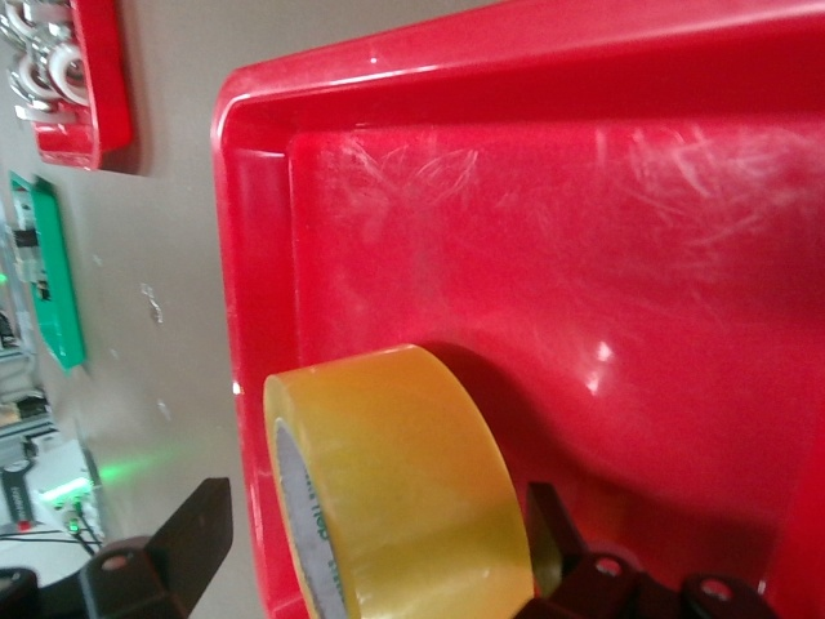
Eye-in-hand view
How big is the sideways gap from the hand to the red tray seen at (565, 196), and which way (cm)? Around 5 centimetres to the right.
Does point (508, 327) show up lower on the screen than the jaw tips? No.
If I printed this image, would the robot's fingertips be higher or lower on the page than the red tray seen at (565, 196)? In the image, the robot's fingertips appear lower than the red tray seen at (565, 196).
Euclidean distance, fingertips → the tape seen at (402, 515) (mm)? The fingertips are 39 millimetres from the tape seen at (402, 515).
